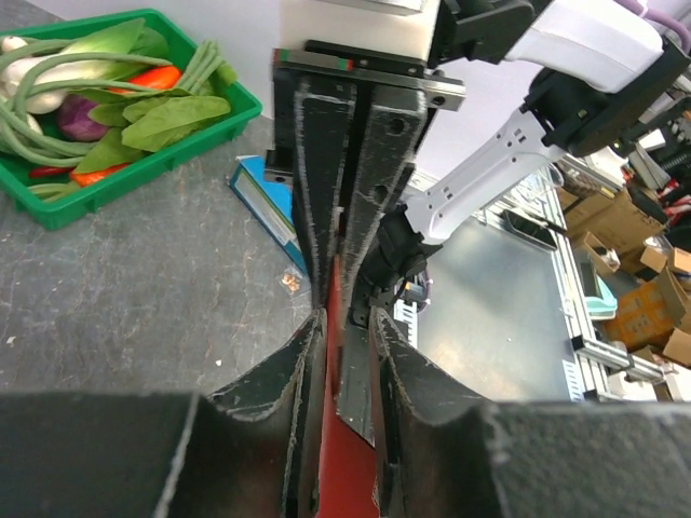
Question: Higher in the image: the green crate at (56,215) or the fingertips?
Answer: The green crate at (56,215) is higher in the image.

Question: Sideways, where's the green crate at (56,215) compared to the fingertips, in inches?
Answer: My estimate is 12.3 in to the left.

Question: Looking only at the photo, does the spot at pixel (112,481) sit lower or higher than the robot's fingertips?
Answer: In the photo, the spot at pixel (112,481) appears lower than the robot's fingertips.

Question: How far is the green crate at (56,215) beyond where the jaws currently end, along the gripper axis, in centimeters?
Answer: 24.6 cm or so.

